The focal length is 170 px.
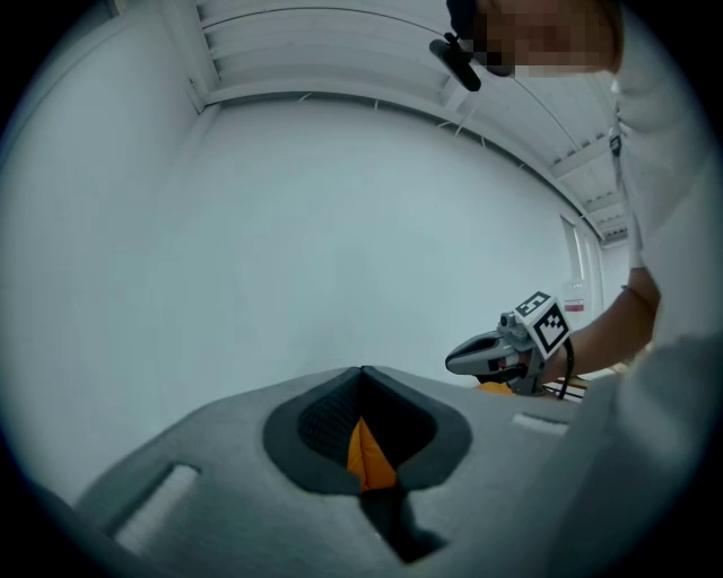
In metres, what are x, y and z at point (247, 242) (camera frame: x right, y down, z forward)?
(-0.570, -0.229, 0.758)

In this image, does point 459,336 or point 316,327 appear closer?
point 316,327

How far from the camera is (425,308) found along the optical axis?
90.1cm

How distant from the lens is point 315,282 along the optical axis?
808mm

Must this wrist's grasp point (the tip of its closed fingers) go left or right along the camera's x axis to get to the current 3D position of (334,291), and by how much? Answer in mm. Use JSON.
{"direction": "left", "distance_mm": 134}

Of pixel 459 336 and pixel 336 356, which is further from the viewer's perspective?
pixel 459 336

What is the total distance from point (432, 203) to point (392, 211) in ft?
0.990

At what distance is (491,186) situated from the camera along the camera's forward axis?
1.150 m

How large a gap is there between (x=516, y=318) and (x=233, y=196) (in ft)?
4.049

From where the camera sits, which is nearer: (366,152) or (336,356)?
(336,356)

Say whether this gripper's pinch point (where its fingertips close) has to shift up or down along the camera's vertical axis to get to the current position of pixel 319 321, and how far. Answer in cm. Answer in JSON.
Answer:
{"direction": "down", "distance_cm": 10.8}

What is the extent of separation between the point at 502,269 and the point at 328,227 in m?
1.252

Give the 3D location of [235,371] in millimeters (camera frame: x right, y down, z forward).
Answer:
(-613, 416, 676)

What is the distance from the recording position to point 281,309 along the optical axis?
0.763 m

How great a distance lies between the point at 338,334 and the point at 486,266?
3.503 ft

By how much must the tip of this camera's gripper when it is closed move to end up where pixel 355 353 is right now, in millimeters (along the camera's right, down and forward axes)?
(-35, 275, 696)

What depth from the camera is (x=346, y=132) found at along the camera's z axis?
3.092 ft

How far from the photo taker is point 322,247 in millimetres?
832

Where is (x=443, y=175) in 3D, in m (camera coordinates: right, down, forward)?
(0.602, -0.819, 1.044)

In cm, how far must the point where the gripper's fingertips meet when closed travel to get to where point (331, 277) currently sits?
73.8

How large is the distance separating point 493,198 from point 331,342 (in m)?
1.655

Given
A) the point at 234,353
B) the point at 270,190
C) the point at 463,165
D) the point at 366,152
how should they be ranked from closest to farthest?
the point at 234,353 < the point at 270,190 < the point at 366,152 < the point at 463,165

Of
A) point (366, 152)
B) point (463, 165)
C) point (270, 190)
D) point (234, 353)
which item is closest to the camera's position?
point (234, 353)

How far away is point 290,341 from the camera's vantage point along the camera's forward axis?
0.757 m

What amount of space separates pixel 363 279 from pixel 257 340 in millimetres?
600

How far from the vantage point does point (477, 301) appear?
97.7 cm

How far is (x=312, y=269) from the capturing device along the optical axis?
81.1cm
